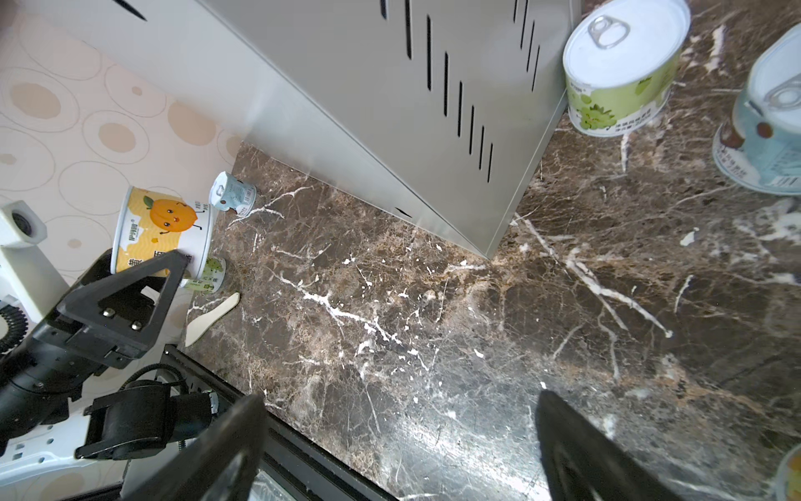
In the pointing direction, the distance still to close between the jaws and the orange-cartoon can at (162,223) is 6.5 inches.
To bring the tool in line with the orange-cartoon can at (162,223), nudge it left.
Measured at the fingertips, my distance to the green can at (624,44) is 11.1 inches.
